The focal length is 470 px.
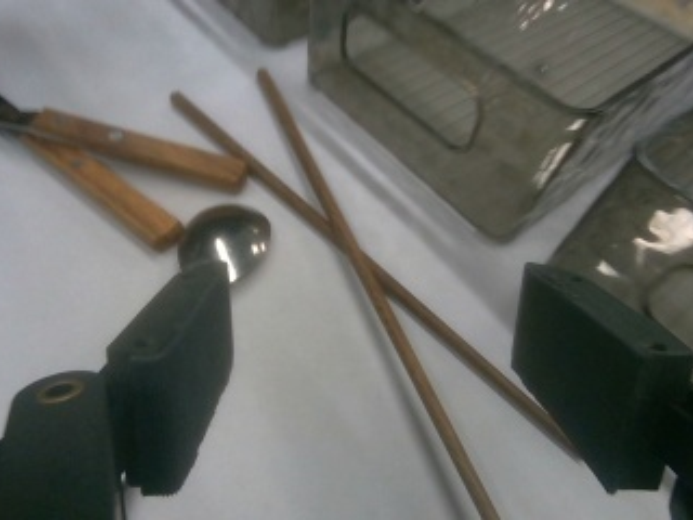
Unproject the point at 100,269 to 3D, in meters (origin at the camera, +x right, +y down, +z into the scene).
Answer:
(-0.102, 0.004, 0.192)

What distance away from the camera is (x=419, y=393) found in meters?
0.17

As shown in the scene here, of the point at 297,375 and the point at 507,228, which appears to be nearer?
the point at 297,375

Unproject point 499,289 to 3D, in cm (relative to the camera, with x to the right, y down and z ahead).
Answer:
(6.6, 1.3, 20.6)

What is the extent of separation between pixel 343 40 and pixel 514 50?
138 mm

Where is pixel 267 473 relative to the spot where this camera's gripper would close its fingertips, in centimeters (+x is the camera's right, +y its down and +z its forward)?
(-3.2, 6.3, 4.4)

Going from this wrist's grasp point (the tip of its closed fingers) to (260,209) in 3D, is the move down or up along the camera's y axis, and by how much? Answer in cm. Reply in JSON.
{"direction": "up", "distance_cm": 3.2}

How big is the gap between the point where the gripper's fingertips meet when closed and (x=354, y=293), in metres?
0.09

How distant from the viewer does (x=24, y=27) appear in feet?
0.90

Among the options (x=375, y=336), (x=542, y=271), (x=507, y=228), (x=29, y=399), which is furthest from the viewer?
(x=507, y=228)

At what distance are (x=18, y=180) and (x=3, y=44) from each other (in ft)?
0.37

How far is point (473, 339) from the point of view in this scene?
19.2 cm

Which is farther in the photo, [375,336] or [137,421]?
[375,336]

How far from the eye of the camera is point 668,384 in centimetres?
6.7

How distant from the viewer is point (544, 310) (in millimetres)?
89

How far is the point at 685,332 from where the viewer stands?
159 millimetres

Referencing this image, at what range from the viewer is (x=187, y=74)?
26.5cm

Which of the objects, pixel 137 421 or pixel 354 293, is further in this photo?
pixel 354 293

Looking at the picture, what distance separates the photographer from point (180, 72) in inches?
10.43

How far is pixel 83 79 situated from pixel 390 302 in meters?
0.21

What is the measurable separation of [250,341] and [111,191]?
0.300 feet

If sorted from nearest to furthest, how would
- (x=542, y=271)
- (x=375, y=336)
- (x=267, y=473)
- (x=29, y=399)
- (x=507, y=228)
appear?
1. (x=29, y=399)
2. (x=542, y=271)
3. (x=267, y=473)
4. (x=375, y=336)
5. (x=507, y=228)

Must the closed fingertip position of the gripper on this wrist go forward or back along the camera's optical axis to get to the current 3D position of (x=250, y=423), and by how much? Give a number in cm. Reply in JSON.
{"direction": "forward", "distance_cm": 5.2}

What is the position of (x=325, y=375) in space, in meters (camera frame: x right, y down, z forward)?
(-0.008, 0.044, 0.177)

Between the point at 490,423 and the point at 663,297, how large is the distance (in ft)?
0.24

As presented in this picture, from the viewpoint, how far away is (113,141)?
8.21 inches

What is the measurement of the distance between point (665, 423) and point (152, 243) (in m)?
0.18
